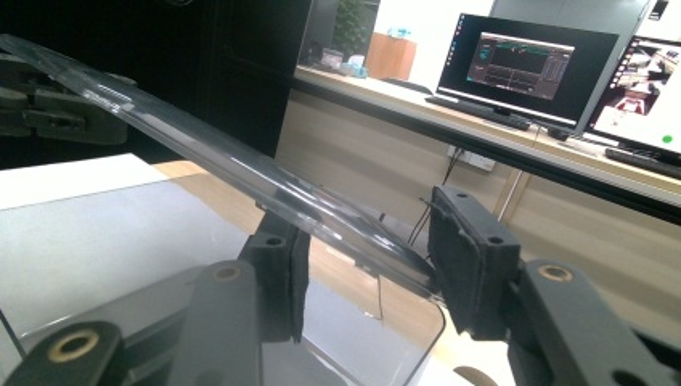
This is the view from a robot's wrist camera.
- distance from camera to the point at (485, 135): 1235 mm.
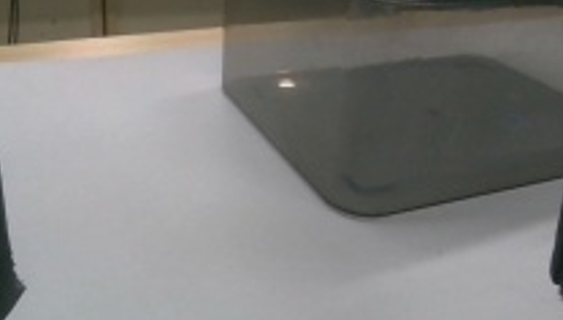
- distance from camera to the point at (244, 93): 335 mm.
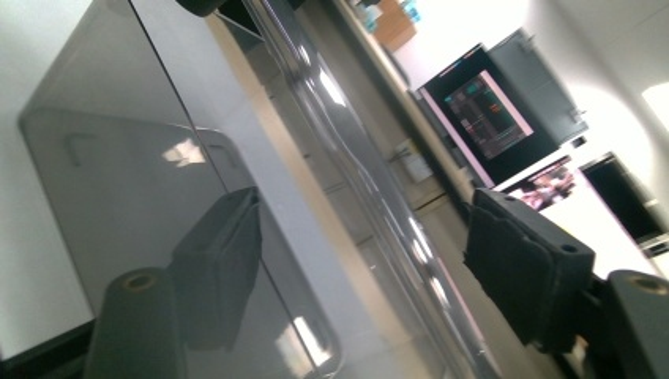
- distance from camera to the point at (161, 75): 126 mm.
